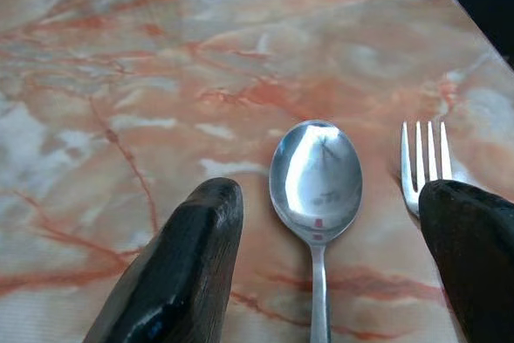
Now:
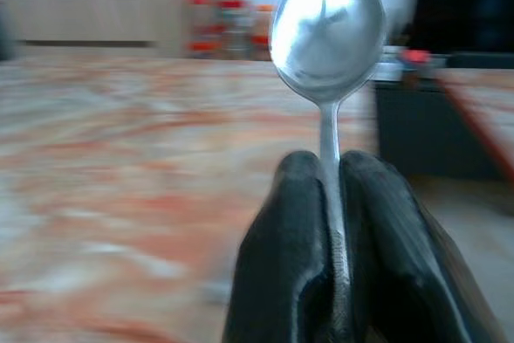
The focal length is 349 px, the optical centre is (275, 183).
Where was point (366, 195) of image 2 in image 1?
on the gripper
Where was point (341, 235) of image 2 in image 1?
moved
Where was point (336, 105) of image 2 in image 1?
moved
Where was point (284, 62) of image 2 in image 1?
moved
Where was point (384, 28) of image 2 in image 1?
moved
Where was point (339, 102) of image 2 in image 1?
moved
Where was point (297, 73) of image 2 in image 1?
moved
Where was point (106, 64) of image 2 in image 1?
out of view
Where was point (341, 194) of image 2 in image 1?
on the gripper
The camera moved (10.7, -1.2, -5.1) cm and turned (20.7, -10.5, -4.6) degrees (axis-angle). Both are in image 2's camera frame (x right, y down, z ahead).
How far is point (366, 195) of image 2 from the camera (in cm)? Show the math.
Same point in image 1: it moves with the camera, so can't triangulate
Depth: about 7.0 cm
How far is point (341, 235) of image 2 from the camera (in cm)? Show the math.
Same point in image 1: it moved, so can't triangulate
Depth: about 7.2 cm
